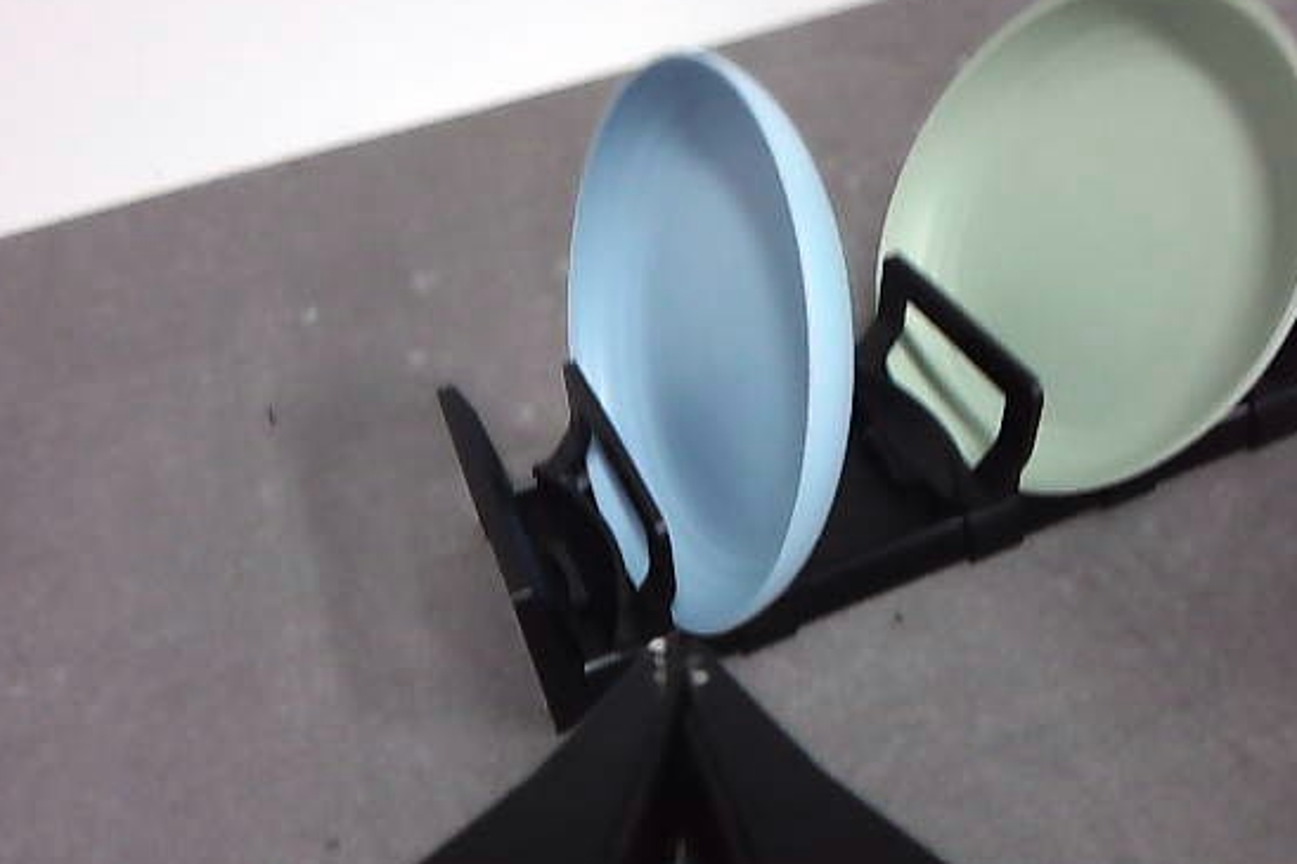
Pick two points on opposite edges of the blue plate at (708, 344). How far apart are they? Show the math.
True size ≈ 19.1 cm
Edges: (710, 53), (710, 635)
Apparent size = 635 − 53 = 582 px
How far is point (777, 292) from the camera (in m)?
0.354
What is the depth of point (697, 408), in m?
0.414
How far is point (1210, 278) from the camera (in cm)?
39.8
